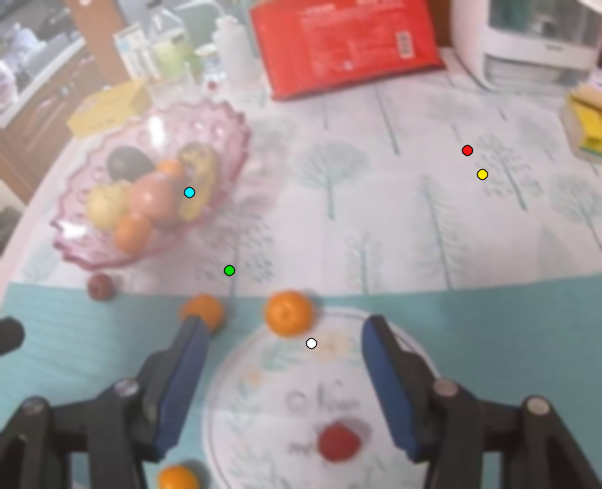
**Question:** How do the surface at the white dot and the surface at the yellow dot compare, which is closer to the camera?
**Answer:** The surface at the white dot.

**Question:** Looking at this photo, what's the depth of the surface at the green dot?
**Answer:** Around 340mm.

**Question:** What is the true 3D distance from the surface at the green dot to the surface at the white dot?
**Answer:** Around 117mm.

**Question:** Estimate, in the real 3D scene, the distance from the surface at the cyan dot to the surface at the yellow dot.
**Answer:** Around 339mm.

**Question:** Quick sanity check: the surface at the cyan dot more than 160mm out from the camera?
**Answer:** Yes.

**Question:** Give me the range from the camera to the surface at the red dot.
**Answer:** Around 377mm.

